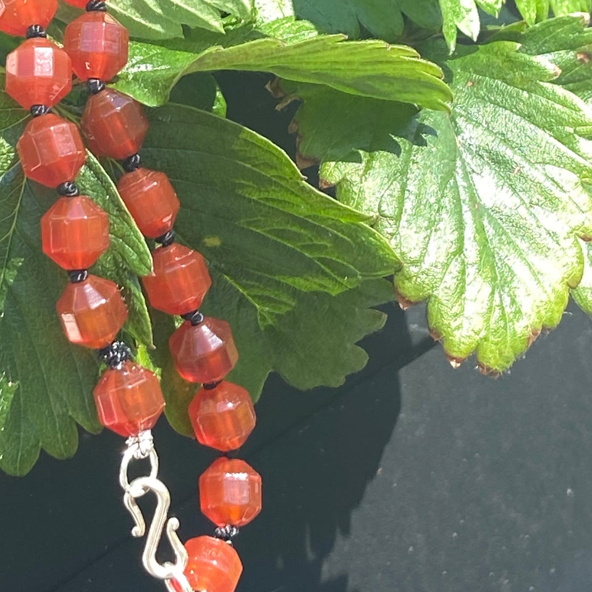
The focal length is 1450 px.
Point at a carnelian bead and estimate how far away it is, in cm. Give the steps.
Pixel: (92, 312)
Edge pixels: (91, 274), (92, 346)
Apparent size = √((92 − 91)² + (346 − 274)²) = 72 px
Actual size ≈ 1.0 cm
Distance from the camera = focal length × actual size ÷ apparent size = 1450 × 1.0 ÷ 72 = 20.1 cm
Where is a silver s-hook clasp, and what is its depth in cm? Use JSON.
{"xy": [159, 526], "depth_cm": 20.3}
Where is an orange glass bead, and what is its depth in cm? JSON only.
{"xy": [52, 150], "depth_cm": 20.0}
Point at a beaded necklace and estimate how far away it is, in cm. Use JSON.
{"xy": [104, 117], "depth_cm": 20.6}
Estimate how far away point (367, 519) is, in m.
0.274
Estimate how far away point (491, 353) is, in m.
0.220
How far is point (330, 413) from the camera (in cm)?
26.9
